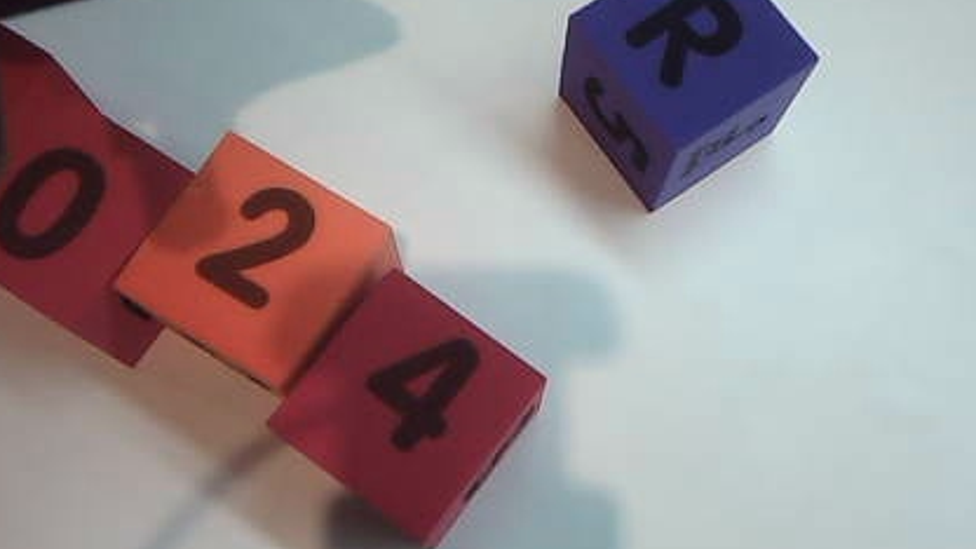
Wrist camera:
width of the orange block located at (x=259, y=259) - 2.1 in.
